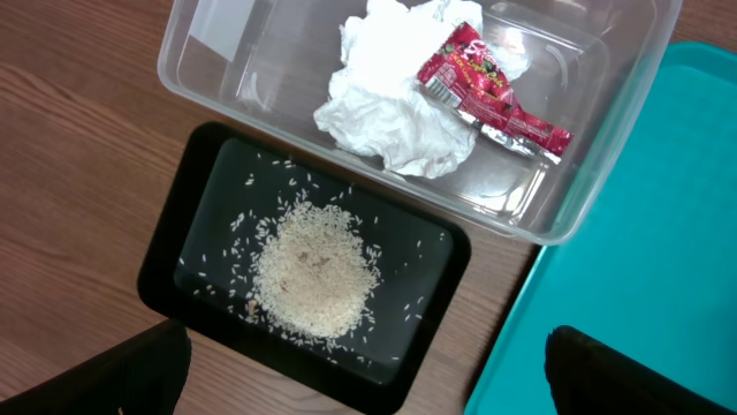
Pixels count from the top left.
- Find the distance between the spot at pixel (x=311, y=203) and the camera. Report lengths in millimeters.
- 365 millimeters
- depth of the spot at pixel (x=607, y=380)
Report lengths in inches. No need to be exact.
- 3 inches
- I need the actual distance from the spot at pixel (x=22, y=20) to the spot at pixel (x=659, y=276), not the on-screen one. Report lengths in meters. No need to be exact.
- 0.69 meters
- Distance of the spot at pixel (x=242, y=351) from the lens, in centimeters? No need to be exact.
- 37 centimeters
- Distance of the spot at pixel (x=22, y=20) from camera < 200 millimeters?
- nope
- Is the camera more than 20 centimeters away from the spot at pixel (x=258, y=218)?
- yep
